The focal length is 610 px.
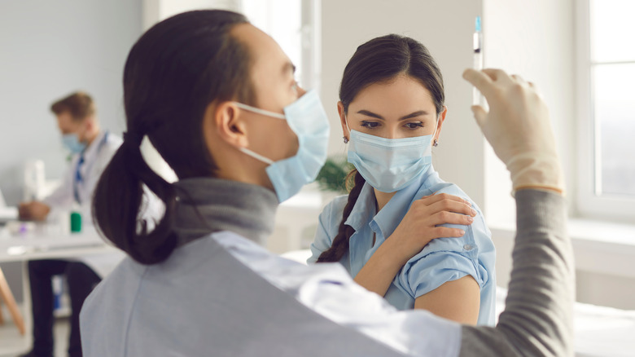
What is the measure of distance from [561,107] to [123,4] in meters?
4.08

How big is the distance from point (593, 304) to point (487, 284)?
69.4 inches

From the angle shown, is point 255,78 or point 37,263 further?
point 37,263

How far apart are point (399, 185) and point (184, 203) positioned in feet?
1.74

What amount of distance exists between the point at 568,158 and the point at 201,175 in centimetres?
259

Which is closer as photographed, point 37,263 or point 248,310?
point 248,310

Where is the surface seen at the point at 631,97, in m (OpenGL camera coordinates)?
(1.46, 0.38, -2.82)

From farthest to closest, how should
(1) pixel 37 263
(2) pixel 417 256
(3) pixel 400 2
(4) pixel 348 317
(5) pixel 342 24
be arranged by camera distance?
(1) pixel 37 263 → (5) pixel 342 24 → (3) pixel 400 2 → (2) pixel 417 256 → (4) pixel 348 317

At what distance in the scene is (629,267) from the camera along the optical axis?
237cm

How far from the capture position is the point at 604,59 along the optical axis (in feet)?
9.56

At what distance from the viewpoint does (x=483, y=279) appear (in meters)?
1.03

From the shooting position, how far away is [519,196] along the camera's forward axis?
0.71m

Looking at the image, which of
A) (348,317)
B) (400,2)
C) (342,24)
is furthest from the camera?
(342,24)

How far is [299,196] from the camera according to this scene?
4.69 meters

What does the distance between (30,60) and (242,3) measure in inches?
72.6

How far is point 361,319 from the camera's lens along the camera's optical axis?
0.64m

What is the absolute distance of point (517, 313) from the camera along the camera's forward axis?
0.67m

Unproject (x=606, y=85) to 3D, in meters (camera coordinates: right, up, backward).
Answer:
(1.39, 0.45, -2.90)

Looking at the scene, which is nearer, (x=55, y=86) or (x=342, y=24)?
(x=342, y=24)

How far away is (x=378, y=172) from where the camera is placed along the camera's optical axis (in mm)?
1192

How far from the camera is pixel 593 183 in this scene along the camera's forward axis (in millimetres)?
2977

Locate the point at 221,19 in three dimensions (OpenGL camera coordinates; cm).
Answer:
(-13, 21, -82)

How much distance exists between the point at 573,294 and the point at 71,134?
3.91m
